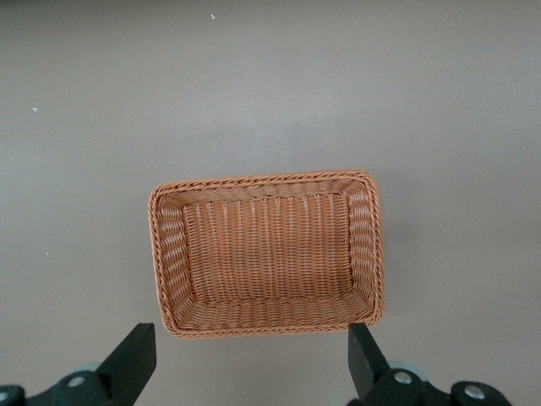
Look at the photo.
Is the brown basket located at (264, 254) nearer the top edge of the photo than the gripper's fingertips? Yes.
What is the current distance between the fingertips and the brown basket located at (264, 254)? ~38.2 cm.
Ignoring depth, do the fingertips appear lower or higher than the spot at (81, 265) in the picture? Lower.
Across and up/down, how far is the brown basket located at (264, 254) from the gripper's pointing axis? 0.5 cm left, 5.0 cm down.
